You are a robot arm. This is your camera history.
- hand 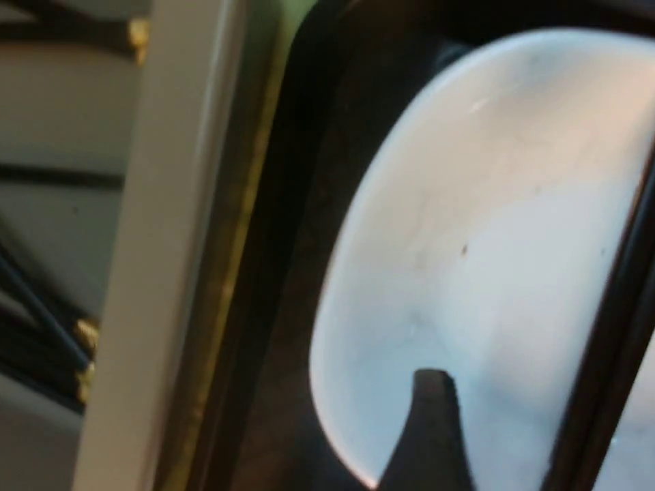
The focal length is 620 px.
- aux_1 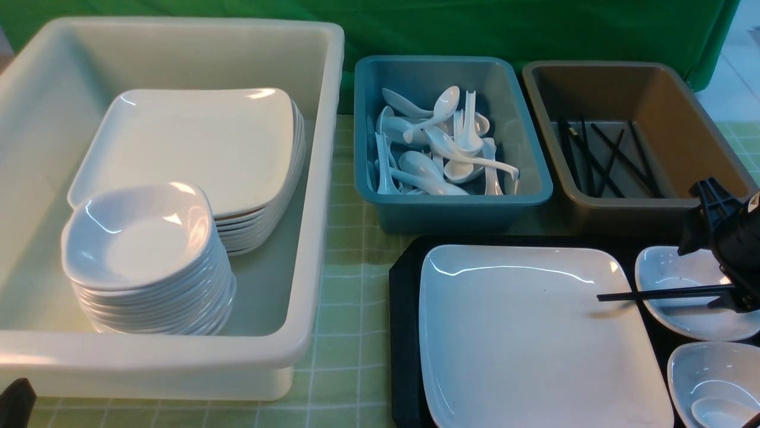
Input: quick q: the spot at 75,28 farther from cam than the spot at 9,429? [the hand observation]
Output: Nope
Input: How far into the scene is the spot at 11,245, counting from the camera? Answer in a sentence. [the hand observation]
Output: The spot at 11,245 sits about 22.8 cm away.
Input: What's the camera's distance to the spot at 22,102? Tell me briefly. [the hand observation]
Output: About 21.5 cm.
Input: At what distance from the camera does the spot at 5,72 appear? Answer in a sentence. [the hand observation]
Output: It's roughly 21.6 cm from the lens.
